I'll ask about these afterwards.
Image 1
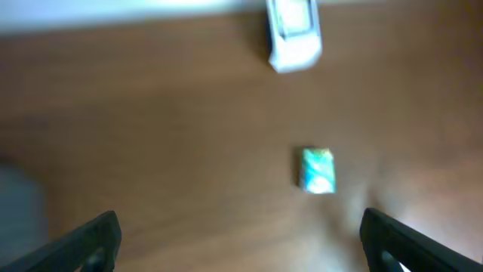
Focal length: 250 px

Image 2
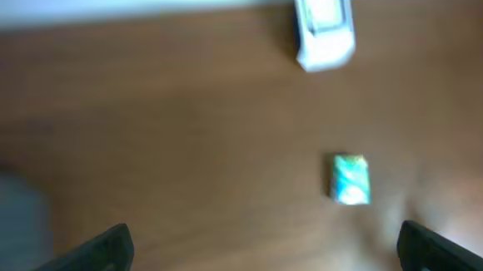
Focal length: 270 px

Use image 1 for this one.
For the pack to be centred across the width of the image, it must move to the left.
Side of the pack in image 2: right.
